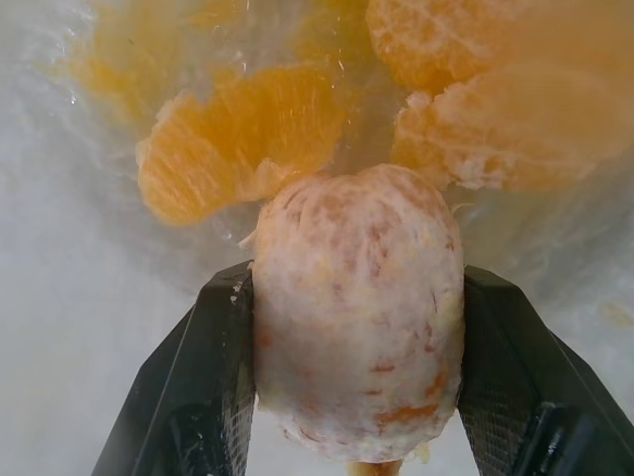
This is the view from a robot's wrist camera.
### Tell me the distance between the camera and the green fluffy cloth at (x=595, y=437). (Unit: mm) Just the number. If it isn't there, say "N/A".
N/A

### Distance of pixel (x=3, y=271) from the lens? (Unit: mm) Just the number.
124

### Give a pixel on any segments, and its distance along the optical axis in mm. If it isn't there, say "N/A".
(x=247, y=140), 80 mm

